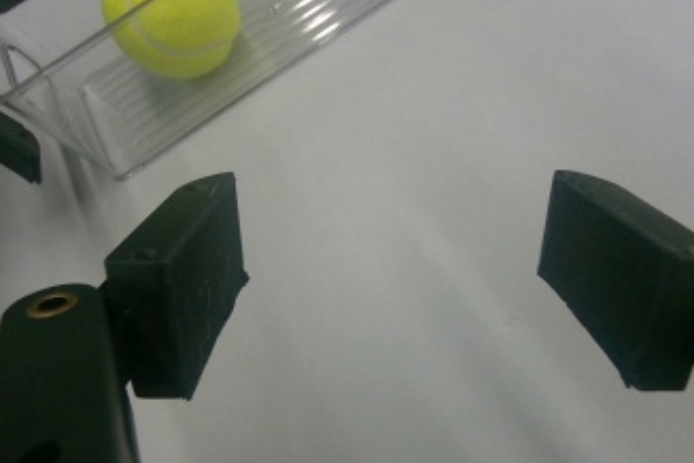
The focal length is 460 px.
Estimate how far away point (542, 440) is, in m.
0.15
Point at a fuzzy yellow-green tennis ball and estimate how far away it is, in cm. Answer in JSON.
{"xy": [177, 35], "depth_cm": 22.3}
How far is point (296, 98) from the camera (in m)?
0.25
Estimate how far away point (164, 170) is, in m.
0.25
